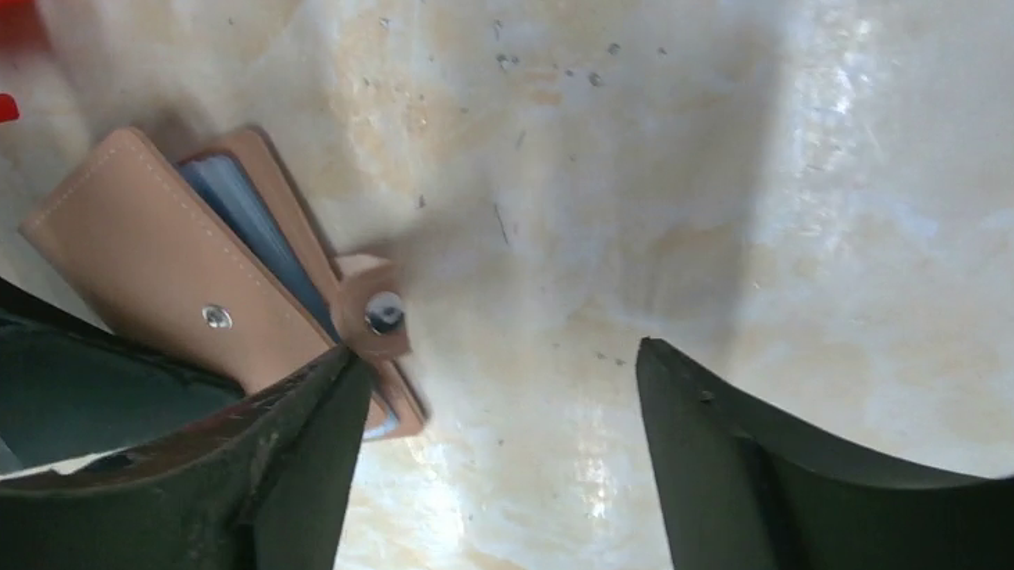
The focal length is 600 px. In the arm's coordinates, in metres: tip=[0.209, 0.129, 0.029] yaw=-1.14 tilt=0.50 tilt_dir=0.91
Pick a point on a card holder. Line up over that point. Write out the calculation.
Card holder: at (144, 250)
Spot straight below the gripper: (524, 315)
Error right in the image ≈ -0.104 m
Error up in the image ≈ 0.016 m
Image right, in the arm's axes = (cos(yaw), sin(yaw)) = (cos(-1.14), sin(-1.14)) = (0.418, -0.909)
Image up, in the arm's axes = (-sin(yaw), cos(yaw)) = (0.909, 0.418)
Move = error right × image right + error up × image up = -0.104 × (0.418, -0.909) + 0.016 × (0.909, 0.418) = (-0.029, 0.101) m
Goal = tip + move = (0.209, 0.129) + (-0.029, 0.101) = (0.180, 0.230) m
Distance to move = √((-0.029)² + 0.101²) = 0.105 m
Lined up before the move (within 0.02 m)? 0.105 ≥ 0.02, so no
